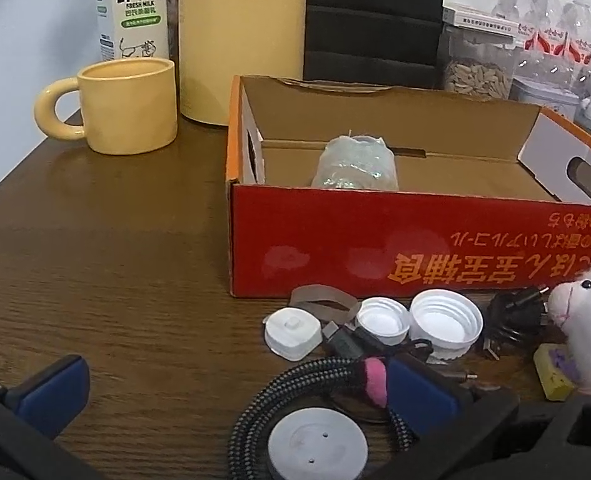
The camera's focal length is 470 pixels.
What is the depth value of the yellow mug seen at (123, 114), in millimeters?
391
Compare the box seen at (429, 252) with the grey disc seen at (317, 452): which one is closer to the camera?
grey disc
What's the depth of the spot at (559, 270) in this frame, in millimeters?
267
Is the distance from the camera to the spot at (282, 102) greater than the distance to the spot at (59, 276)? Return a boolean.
true
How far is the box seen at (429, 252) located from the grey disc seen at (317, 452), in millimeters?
125
